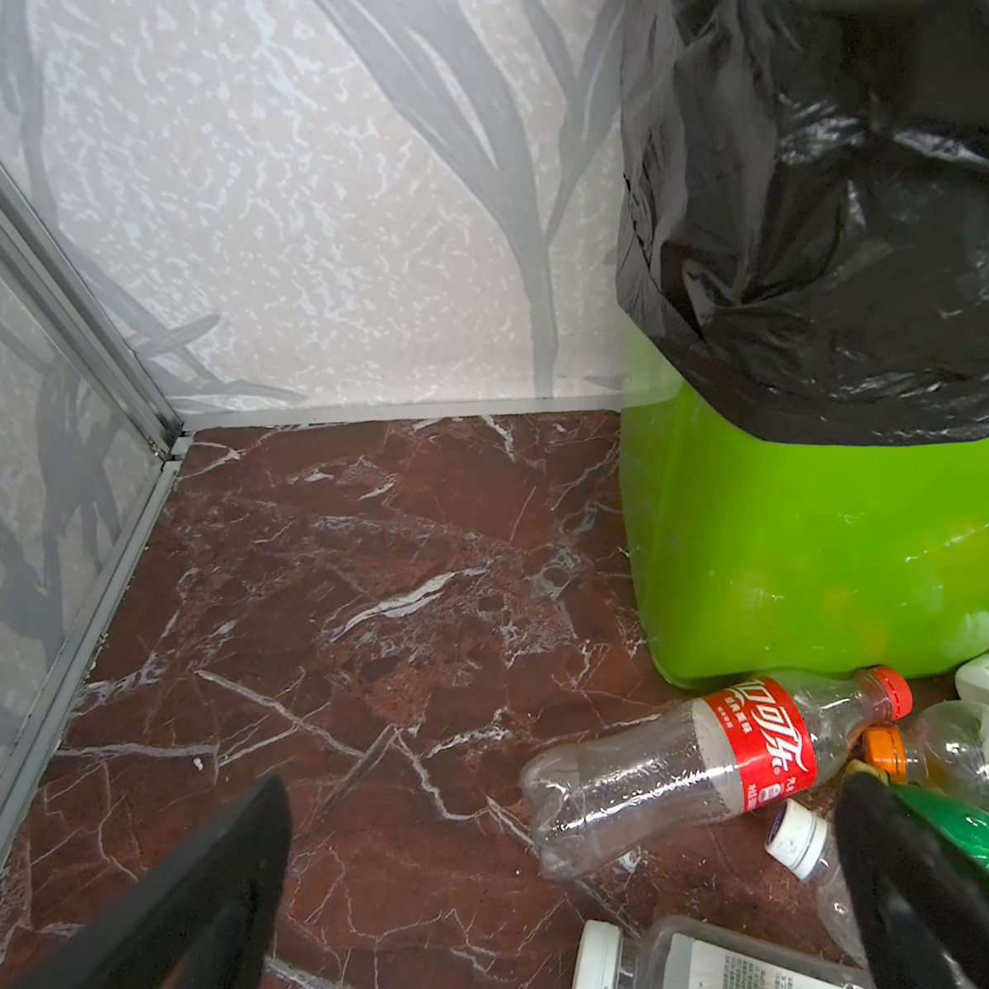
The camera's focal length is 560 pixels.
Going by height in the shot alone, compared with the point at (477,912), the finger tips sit higher.
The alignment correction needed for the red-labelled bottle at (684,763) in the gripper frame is 6.9 centimeters right and 17.6 centimeters down.
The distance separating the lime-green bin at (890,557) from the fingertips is 21.5 centimeters.
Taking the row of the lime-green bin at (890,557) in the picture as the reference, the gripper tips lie below it.
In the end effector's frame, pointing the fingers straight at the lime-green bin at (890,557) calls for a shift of 14.9 centimeters right and 4.8 centimeters down.
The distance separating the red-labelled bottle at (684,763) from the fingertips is 24.2 centimeters.
